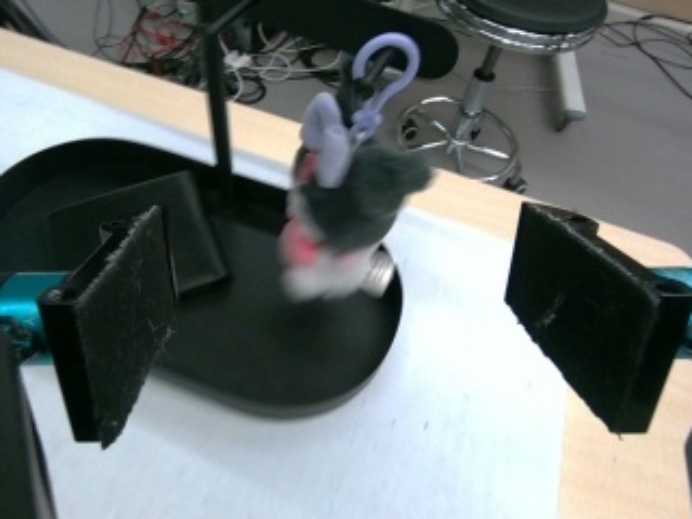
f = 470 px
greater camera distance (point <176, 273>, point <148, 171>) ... point <148, 171>
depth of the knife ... not in view
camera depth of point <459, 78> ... 1.616 meters
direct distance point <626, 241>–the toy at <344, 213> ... 0.313 meters
